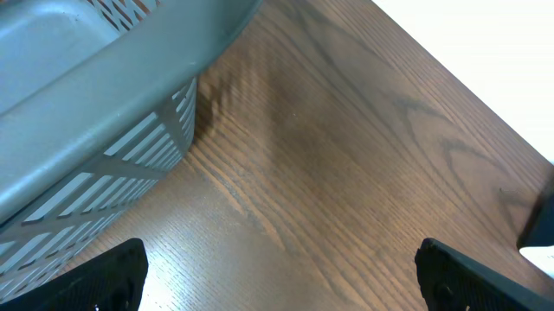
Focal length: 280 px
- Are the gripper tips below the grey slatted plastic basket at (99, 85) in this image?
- Yes
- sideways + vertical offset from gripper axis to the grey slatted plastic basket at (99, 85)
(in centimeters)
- 5.1cm to the left; 5.5cm up
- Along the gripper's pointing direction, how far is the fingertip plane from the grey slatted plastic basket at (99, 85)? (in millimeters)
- Approx. 10mm
